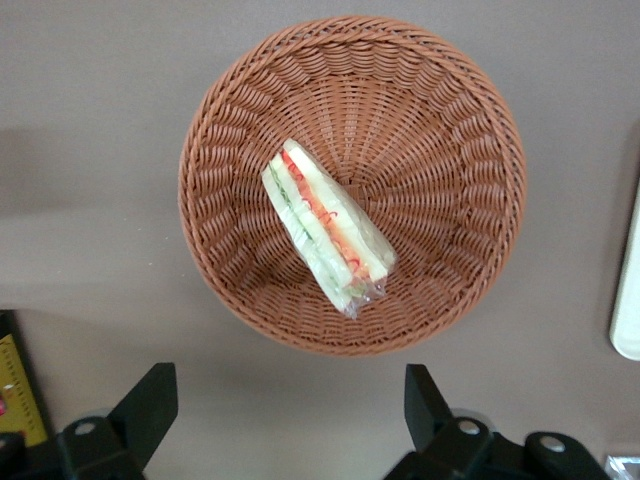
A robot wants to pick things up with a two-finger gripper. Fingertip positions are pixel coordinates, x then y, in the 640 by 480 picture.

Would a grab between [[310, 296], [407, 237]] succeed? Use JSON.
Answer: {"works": true}

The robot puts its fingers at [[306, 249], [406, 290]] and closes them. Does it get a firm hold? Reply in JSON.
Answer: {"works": false, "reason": "slips"}

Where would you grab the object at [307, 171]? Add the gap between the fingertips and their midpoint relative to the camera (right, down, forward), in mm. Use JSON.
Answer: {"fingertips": [[312, 291], [379, 223]], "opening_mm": 74, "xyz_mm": [17, 10, 291]}

